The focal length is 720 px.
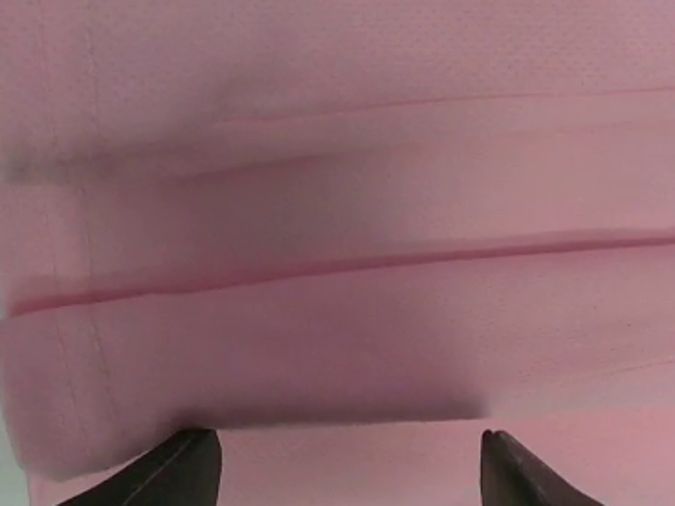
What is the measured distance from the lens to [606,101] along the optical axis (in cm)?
13.8

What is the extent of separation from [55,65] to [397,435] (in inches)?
4.16

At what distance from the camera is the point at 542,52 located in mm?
133

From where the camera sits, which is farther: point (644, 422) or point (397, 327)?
point (644, 422)

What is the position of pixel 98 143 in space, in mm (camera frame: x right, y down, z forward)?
(-42, -19, 131)

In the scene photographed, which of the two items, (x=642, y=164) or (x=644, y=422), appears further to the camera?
(x=644, y=422)

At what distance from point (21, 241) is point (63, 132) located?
25 mm

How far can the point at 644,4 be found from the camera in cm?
13.0

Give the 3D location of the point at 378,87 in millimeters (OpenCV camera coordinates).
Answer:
(8, -30, 132)

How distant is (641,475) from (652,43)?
0.117 meters

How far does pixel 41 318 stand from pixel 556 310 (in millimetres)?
109

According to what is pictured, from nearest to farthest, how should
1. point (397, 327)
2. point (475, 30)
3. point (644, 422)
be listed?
point (475, 30), point (397, 327), point (644, 422)

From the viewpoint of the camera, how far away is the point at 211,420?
6.10 inches

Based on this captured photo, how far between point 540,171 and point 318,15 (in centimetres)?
5.5

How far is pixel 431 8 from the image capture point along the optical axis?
0.418 ft

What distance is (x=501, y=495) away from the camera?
4.63 inches

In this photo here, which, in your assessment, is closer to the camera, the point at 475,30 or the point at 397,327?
the point at 475,30

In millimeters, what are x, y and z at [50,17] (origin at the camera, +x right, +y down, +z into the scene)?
(-45, -37, 120)

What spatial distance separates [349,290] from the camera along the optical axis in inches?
6.00

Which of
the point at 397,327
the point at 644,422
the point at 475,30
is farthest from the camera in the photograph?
the point at 644,422

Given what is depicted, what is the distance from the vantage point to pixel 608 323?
161 millimetres

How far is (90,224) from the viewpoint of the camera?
142 millimetres
